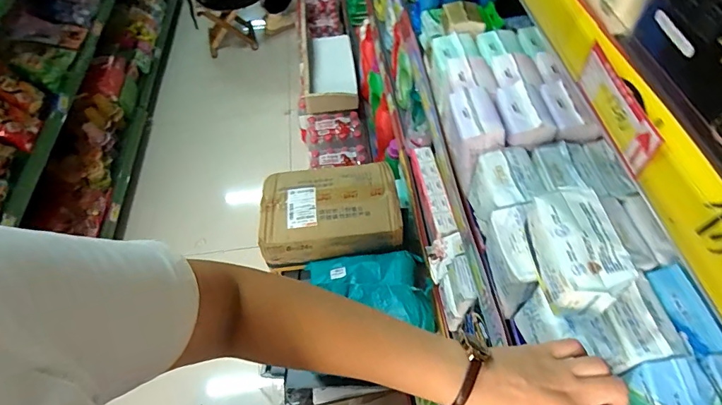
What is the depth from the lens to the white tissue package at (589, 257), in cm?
43.2
